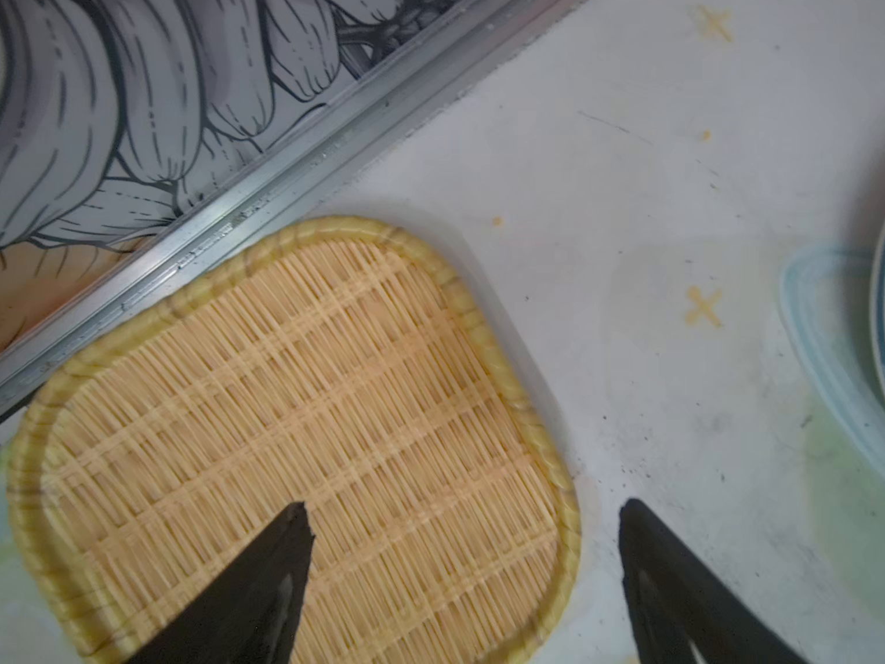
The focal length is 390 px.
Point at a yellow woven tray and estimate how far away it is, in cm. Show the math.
Location: (316, 380)
Edge pixels: (16, 439), (551, 441)
Size in the image = sqrt((551 - 16)^2 + (441 - 439)^2) = 535 px
Actual size: about 21.1 cm
Depth = focal length * actual size / size in the image = 390 * 21.1 / 535 = 15.4 cm
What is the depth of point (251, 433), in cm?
16.9
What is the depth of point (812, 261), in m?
0.203
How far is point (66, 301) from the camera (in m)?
0.222
